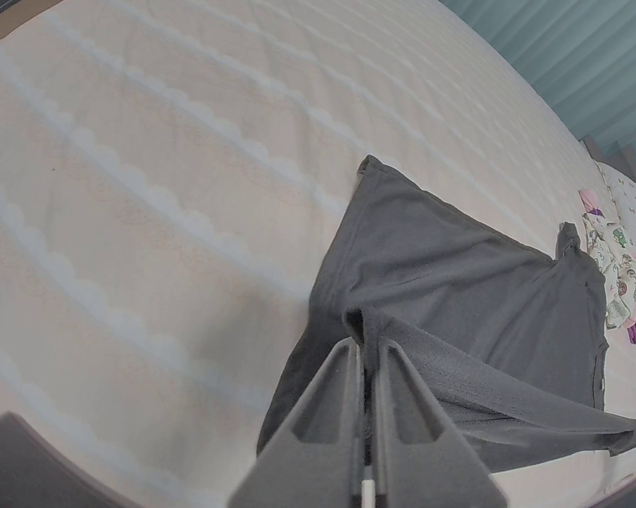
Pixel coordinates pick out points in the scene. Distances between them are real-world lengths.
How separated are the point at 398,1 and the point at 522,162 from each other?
21.24 inches

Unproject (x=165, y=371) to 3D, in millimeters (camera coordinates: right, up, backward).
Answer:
(-92, -72, -143)

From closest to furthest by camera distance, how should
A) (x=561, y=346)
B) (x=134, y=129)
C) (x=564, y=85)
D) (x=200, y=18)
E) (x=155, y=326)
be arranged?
(x=155, y=326), (x=134, y=129), (x=200, y=18), (x=561, y=346), (x=564, y=85)

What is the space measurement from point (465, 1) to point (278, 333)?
1595 mm

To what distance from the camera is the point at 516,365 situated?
0.739 ft

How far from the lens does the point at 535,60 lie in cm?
80.2

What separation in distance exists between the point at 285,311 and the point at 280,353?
2.8 centimetres

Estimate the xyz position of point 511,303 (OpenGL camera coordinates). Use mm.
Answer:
(216, -65, -244)

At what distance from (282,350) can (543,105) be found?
1.27 meters

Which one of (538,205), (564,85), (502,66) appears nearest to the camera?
(538,205)

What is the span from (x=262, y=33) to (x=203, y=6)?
0.10 meters

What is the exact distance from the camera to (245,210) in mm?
186

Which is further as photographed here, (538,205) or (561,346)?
(538,205)

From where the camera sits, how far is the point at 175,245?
0.16 metres

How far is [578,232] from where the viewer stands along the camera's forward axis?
411 mm

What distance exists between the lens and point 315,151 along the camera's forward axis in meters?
0.22

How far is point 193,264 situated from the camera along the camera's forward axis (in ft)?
0.54

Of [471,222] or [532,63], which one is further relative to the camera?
[532,63]

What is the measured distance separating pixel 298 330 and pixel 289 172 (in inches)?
4.84

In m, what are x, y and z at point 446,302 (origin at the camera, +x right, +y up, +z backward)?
(0.114, -0.047, -0.215)

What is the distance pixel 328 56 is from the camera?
0.27 metres

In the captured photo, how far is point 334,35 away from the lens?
292mm
